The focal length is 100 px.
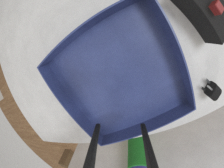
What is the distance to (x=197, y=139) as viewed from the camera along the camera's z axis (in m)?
0.319

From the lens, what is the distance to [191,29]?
14.1cm

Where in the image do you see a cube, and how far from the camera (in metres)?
(212, 11), 0.075 metres

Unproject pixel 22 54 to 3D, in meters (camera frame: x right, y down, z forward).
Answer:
(-0.258, -0.083, 0.214)

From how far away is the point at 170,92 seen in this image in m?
0.195

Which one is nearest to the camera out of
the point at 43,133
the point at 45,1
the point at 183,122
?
the point at 45,1

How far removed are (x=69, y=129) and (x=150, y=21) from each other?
1.156 ft

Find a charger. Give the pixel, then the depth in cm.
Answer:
(213, 91), 14.7 cm

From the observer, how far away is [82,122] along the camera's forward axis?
228 millimetres

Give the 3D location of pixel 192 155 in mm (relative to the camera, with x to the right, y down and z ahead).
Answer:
(335, 307, 268)

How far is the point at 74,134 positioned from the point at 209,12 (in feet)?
1.453

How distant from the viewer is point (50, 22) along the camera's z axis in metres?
0.175

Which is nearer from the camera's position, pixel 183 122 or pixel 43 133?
pixel 183 122

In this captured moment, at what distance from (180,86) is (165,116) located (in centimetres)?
7.5

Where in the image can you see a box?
[207,19]

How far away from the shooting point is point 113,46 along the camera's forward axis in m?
0.178

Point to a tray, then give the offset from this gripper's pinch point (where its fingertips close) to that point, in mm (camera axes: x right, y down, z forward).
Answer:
[121,72], offset (6, -83, 50)

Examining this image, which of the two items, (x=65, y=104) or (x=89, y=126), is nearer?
(x=65, y=104)

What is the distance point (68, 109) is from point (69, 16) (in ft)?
0.640

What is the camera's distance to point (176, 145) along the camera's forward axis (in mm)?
362

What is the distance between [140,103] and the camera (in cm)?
21.4
